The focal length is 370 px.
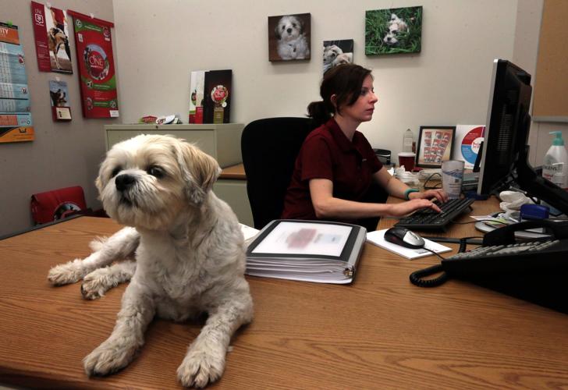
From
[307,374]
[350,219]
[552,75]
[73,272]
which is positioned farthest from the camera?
[552,75]

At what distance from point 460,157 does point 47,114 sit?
2.97 metres

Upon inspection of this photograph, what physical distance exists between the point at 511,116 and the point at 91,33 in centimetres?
319

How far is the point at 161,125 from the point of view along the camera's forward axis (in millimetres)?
2826

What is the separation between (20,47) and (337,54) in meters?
2.16

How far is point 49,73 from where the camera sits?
2717mm

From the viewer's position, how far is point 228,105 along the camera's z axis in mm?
3051

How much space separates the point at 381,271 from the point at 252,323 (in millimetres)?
355

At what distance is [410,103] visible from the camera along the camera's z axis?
8.89 feet

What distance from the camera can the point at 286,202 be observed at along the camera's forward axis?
1.72m

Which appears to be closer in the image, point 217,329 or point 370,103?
point 217,329

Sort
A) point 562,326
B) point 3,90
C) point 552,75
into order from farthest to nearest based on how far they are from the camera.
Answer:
point 3,90, point 552,75, point 562,326

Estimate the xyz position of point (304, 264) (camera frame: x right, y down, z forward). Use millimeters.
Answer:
(47, 158, 855)

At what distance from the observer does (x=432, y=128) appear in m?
2.67

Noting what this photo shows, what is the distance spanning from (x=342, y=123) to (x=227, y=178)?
3.47 feet

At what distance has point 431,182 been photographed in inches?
85.9

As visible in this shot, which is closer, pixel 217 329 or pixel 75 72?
pixel 217 329

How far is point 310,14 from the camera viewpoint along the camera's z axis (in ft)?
9.02

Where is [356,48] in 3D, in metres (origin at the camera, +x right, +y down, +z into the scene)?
(0.53, -1.07, 2.73)

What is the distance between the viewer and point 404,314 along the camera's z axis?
70 cm

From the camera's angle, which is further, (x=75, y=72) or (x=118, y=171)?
(x=75, y=72)

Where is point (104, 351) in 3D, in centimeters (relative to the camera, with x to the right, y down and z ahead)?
(-28, 24, 57)

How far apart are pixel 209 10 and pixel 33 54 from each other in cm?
131
